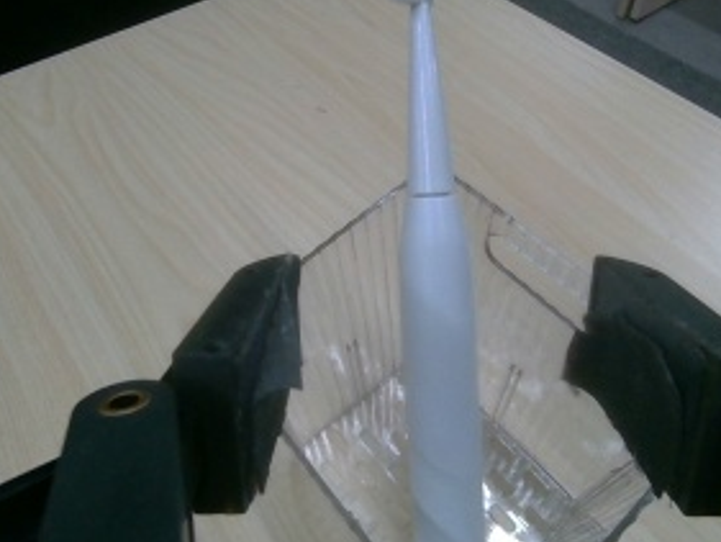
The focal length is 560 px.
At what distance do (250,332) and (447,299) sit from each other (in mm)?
103

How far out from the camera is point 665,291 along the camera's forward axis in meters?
0.080

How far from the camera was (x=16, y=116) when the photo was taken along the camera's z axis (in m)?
0.395

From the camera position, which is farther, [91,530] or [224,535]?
[224,535]

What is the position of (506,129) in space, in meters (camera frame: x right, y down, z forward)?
(0.097, -0.093, 0.361)

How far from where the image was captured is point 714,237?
0.301 metres

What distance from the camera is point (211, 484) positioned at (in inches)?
2.83

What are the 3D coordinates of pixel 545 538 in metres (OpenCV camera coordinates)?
(0.074, 0.106, 0.220)

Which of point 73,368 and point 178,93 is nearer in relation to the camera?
point 73,368

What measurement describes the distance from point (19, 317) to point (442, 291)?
0.241 metres

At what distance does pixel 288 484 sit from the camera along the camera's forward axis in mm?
241

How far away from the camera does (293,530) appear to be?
231mm

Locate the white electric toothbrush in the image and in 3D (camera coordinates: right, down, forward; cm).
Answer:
(432, 335), at (2.2, 1.9, 16.9)

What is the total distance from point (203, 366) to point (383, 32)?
420 mm

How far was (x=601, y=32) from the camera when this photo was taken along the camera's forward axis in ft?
4.265

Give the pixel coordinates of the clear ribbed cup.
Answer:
[363, 335]

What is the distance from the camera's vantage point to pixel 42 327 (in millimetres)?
294

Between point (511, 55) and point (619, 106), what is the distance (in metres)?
0.090

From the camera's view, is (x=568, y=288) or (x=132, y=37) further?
(x=132, y=37)
